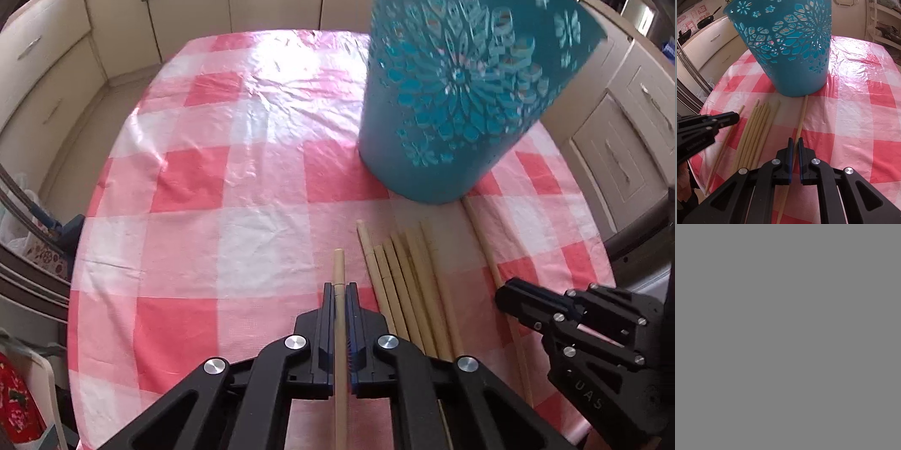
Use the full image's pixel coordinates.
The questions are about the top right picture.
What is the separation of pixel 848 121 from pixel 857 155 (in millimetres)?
46

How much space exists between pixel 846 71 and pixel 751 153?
21.3 centimetres

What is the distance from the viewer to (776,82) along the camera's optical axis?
152 mm

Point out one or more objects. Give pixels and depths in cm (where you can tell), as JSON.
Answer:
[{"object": "teal cut-out basket", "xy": [792, 50], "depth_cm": 9.4}, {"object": "lone chopstick", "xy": [802, 114], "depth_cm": 14.8}, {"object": "white shelf rack", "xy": [889, 27]}, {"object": "pink checked tablecloth", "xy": [874, 110], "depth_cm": 11.8}]

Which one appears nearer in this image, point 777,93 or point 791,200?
point 791,200

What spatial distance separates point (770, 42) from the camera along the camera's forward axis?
0.09 m

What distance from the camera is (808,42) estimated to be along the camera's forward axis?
88 mm

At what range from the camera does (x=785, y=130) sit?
0.14m

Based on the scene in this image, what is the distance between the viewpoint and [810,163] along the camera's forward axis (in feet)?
0.25

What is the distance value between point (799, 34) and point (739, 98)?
17.5 centimetres

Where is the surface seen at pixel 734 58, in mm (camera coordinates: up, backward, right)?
(706, -1130, -723)

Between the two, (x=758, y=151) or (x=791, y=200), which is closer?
(x=791, y=200)

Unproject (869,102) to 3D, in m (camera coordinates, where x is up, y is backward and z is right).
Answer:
(0.015, -0.126, 0.120)

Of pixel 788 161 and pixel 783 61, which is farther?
pixel 783 61

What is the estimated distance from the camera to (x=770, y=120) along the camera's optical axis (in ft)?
0.51

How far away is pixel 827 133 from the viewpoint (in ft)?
0.40

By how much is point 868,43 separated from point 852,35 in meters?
0.77

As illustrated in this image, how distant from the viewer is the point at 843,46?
217 mm
